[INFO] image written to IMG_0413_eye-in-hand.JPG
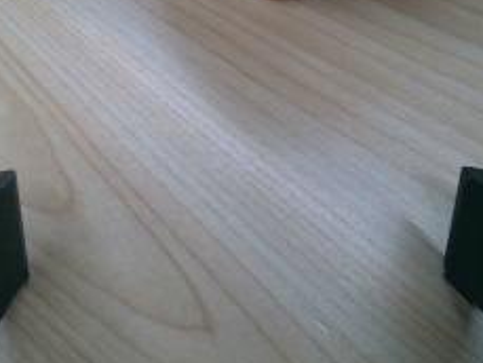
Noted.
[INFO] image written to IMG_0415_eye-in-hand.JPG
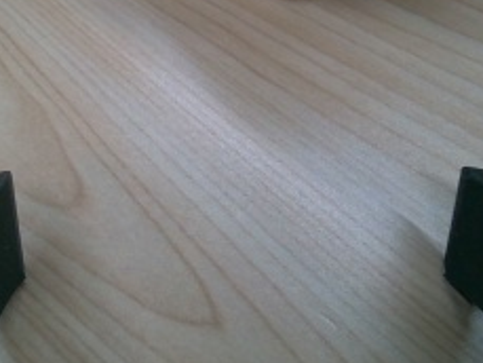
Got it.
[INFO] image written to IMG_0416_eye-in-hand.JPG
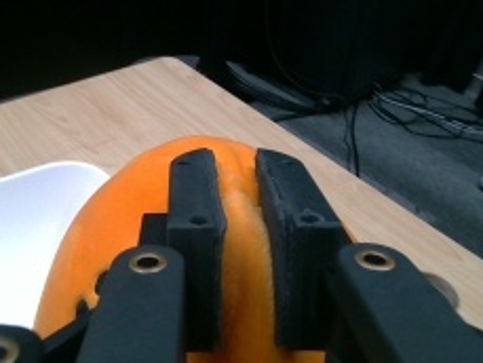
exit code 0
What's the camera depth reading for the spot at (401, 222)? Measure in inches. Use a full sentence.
The camera is separated from the spot at (401, 222) by 21.5 in.
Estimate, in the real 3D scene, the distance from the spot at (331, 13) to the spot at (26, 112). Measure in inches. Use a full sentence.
The estimated distance from the spot at (26, 112) to the spot at (331, 13) is 50.4 in.
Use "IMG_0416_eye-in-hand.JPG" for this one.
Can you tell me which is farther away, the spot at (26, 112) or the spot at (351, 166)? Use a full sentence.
Of the pair the spot at (26, 112) and the spot at (351, 166), the one farther out is the spot at (351, 166).
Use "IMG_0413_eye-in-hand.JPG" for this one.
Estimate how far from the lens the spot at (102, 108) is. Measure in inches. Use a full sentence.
The distance from the camera to the spot at (102, 108) is 4.4 in.
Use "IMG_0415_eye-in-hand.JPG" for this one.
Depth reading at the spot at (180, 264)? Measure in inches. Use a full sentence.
Along the camera's viewing axis, the spot at (180, 264) is 3.9 in out.
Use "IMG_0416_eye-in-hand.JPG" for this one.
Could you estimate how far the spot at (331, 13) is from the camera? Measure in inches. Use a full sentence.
From the lens, the spot at (331, 13) is about 63.4 in away.
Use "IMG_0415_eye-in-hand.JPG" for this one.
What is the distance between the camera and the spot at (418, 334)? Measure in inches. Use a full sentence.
The distance from the camera to the spot at (418, 334) is 3.9 in.
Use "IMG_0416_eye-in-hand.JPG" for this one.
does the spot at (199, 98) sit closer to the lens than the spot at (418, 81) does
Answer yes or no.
yes
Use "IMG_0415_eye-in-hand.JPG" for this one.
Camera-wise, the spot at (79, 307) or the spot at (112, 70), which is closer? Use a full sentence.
Of the two, the spot at (79, 307) and the spot at (112, 70), the one nearest the camera is the spot at (79, 307).
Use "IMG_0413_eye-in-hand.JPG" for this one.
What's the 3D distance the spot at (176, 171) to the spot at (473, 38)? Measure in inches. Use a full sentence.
The real-world distance between the spot at (176, 171) and the spot at (473, 38) is approximately 3.6 in.
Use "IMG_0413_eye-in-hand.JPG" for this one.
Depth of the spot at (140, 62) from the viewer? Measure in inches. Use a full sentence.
From the lens, the spot at (140, 62) is about 4.7 in away.
